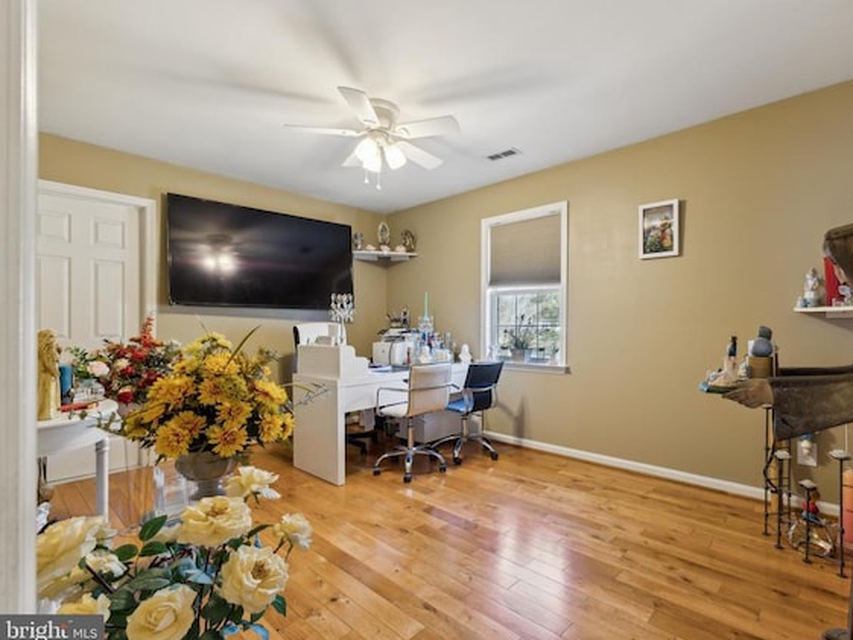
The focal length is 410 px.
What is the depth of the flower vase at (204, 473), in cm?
91.9
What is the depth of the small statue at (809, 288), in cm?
237.7
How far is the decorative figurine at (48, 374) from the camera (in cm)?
163.2
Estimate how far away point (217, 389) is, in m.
0.86
